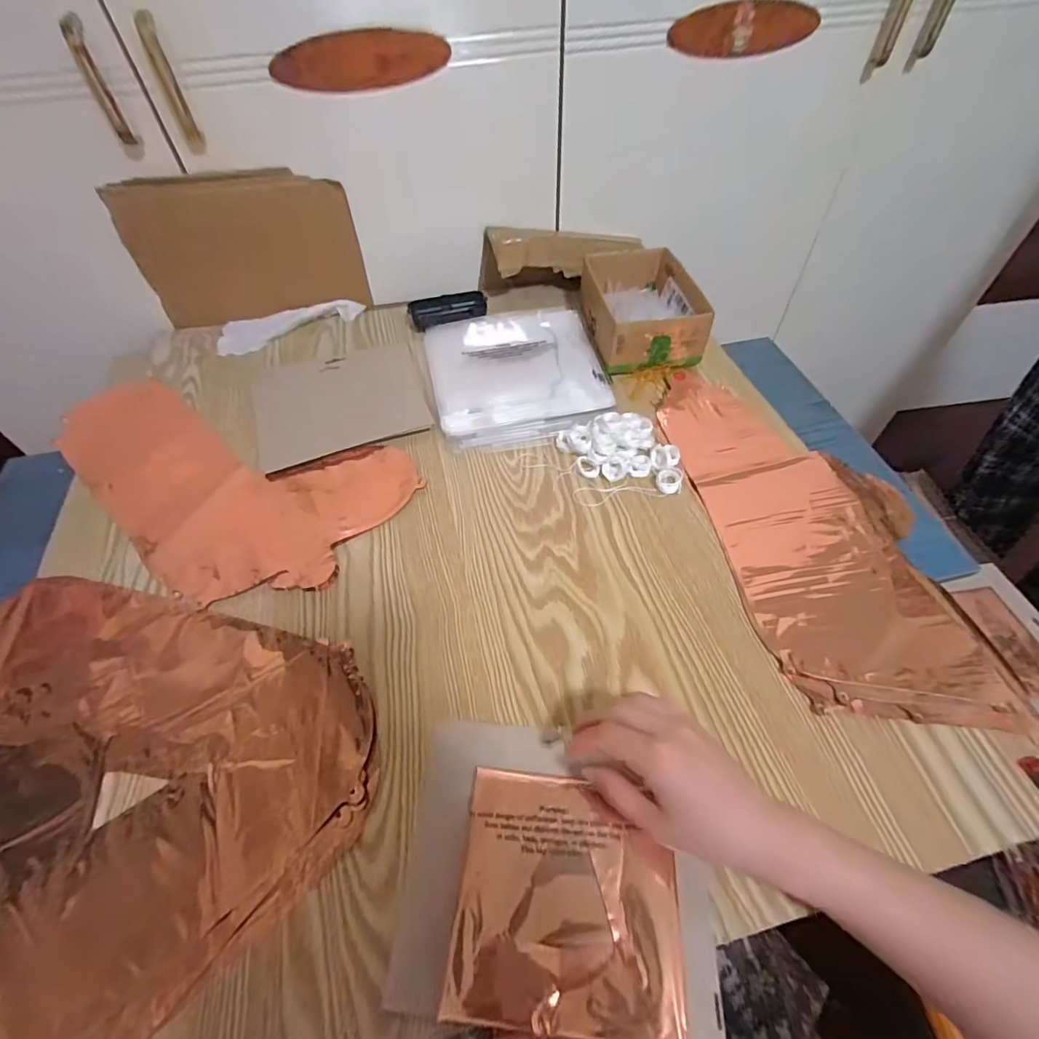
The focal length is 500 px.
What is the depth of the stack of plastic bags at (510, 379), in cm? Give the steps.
Edge pixels: (433, 396), (600, 362)
Real size ≈ 21.3 cm
Apparent size = √((600 - 433)² + (396 - 362)²) = 170 px
Distance from the camera = focal length · real size / apparent size = 500 · 21.3 / 170 = 62.6 cm
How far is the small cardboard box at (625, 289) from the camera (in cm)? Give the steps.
Edge pixels: (582, 311), (713, 311)
Real size ≈ 17.5 cm
Apparent size = 713 - 582 = 131 px
Distance from the camera = focal length · real size / apparent size = 500 · 17.5 / 131 = 66.8 cm
